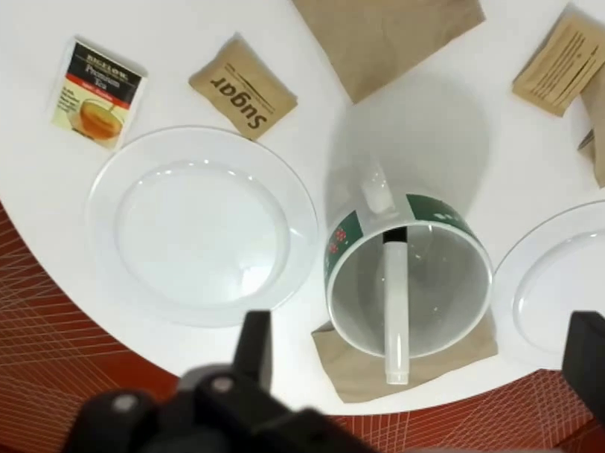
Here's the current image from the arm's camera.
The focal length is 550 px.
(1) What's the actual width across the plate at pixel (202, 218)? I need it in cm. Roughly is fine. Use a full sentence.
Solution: To fit around the plate at pixel (202, 218), the fingers should spread 18 centimeters.
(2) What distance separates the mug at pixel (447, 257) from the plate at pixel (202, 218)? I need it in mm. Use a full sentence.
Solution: The distance of the mug at pixel (447, 257) from the plate at pixel (202, 218) is about 197 millimeters.
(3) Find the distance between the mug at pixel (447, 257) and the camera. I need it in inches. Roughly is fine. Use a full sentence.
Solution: Relative to the camera, the mug at pixel (447, 257) sits at a depth of 17 inches.
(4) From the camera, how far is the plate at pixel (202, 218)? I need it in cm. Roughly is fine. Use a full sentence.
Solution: Seen from the camera, the plate at pixel (202, 218) lies at a depth of 43 centimeters.
